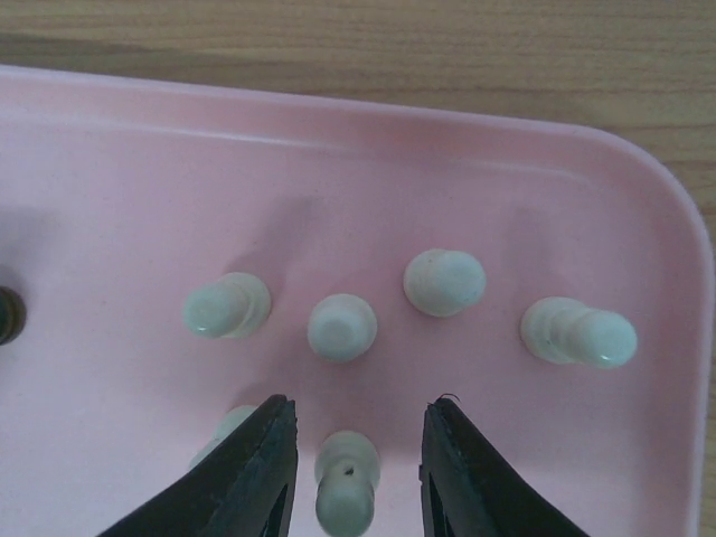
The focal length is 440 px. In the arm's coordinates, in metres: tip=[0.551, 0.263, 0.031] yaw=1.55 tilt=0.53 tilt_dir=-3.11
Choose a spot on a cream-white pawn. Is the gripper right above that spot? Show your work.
Cream-white pawn: at (229, 308)
Going straight down, the gripper lands at: (364, 410)
Error right in the picture ≈ -0.026 m
Error up in the picture ≈ 0.024 m
Picture right, in the arm's axes = (cos(yaw), sin(yaw)) = (cos(1.55), sin(1.55)) = (0.021, 1.000)
Picture up, in the arm's axes = (-sin(yaw), cos(yaw)) = (-1.000, 0.021)
Move = error right × picture right + error up × picture up = -0.026 × (0.021, 1.000) + 0.024 × (-1.000, 0.021) = (-0.025, -0.025) m
Target = tip + move = (0.551, 0.263) + (-0.025, -0.025) = (0.526, 0.238) m
Distance to move = √((-0.025)² + (-0.025)²) = 0.035 m
Lined up (within 0.02 m)? 0.035 ≥ 0.02, so no
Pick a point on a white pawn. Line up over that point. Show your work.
White pawn: at (563, 330)
Going straight down, the gripper lands at: (364, 410)
Error right in the picture ≈ 0.041 m
Error up in the picture ≈ 0.021 m
Picture right, in the arm's axes = (cos(yaw), sin(yaw)) = (cos(1.55), sin(1.55)) = (0.021, 1.000)
Picture up, in the arm's axes = (-sin(yaw), cos(yaw)) = (-1.000, 0.021)
Move = error right × picture right + error up × picture up = 0.041 × (0.021, 1.000) + 0.021 × (-1.000, 0.021) = (-0.020, 0.041) m
Target = tip + move = (0.551, 0.263) + (-0.020, 0.041) = (0.531, 0.304) m
Distance to move = √((-0.020)² + 0.041²) = 0.046 m
Lined up to begin with (within 0.02 m)? 0.046 ≥ 0.02, so no
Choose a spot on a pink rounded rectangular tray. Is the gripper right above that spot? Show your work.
Pink rounded rectangular tray: at (145, 189)
Going straight down, the gripper lands at: (364, 410)
Error right in the picture ≈ -0.056 m
Error up in the picture ≈ 0.054 m
Picture right, in the arm's axes = (cos(yaw), sin(yaw)) = (cos(1.55), sin(1.55)) = (0.021, 1.000)
Picture up, in the arm's axes = (-sin(yaw), cos(yaw)) = (-1.000, 0.021)
Move = error right × picture right + error up × picture up = -0.056 × (0.021, 1.000) + 0.054 × (-1.000, 0.021) = (-0.055, -0.055) m
Target = tip + move = (0.551, 0.263) + (-0.055, -0.055) = (0.496, 0.208) m
Distance to move = √((-0.055)² + (-0.055)²) = 0.078 m
Lined up (within 0.02 m)? 0.078 ≥ 0.02, so no
